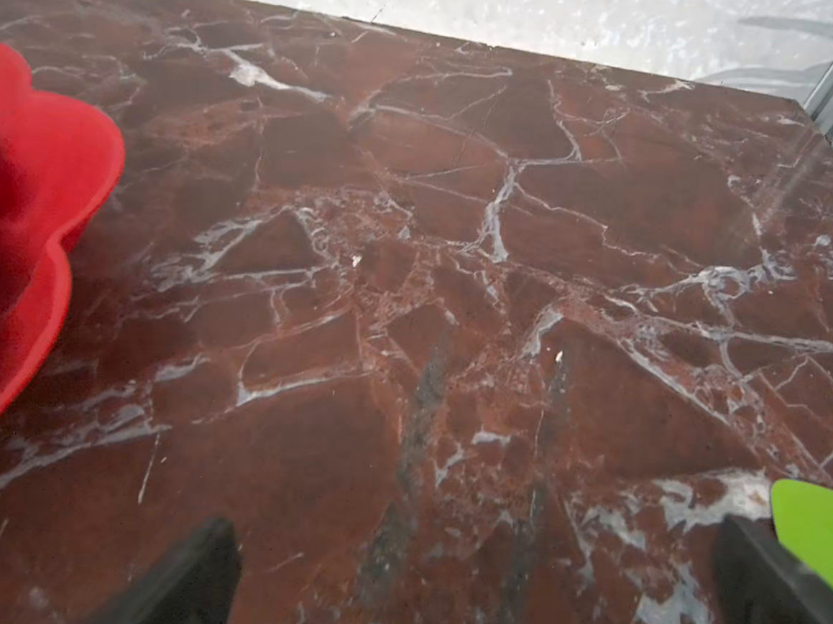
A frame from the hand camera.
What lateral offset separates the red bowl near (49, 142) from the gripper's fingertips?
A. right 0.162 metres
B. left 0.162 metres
B. left 0.162 metres
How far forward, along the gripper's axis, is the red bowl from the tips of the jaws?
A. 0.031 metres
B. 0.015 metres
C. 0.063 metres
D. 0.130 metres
D. 0.130 metres
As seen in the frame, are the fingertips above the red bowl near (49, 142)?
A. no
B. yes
A. no
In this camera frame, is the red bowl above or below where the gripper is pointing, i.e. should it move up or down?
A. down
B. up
B. up
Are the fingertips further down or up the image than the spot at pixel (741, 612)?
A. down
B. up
B. up
